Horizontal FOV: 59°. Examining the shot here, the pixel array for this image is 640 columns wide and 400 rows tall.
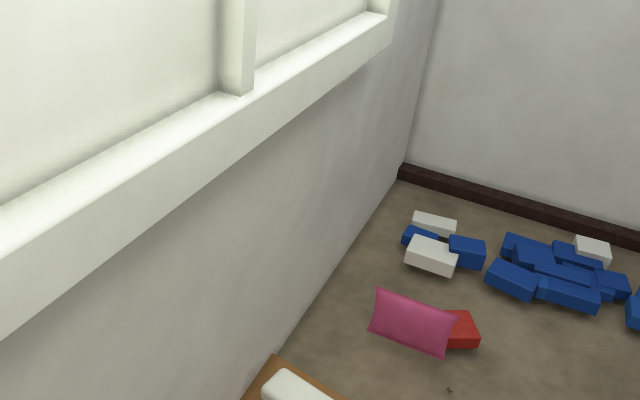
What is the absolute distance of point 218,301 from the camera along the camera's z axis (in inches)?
53.77

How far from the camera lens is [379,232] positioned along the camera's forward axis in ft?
8.908

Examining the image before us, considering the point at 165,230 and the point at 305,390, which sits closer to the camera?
the point at 165,230

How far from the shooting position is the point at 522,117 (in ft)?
9.371

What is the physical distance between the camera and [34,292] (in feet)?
2.187

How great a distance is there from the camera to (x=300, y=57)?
50.36 inches

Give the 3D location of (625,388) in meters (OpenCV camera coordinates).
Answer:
(1.113, 0.687, 2.048)

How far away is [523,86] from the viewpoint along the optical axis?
9.142 feet

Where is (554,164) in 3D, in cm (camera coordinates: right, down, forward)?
(121.0, -18.3, 289.9)

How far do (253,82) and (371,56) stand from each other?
0.718 metres

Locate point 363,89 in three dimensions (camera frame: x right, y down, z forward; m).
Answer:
(0.154, -0.391, 1.989)

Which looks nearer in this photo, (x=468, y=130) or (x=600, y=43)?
(x=600, y=43)

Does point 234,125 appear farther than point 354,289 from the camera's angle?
No

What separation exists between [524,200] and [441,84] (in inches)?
30.11

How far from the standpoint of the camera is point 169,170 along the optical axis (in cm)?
85.7

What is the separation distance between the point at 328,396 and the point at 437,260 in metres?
0.896

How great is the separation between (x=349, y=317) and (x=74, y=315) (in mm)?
1444

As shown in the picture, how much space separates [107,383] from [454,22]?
2.384m

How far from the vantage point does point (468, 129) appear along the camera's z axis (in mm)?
2996

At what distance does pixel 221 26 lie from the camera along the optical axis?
98.9 cm

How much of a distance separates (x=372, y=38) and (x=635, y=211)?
6.388ft

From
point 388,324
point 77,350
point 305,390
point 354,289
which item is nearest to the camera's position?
point 77,350

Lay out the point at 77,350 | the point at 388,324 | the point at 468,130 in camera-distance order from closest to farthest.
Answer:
1. the point at 77,350
2. the point at 388,324
3. the point at 468,130
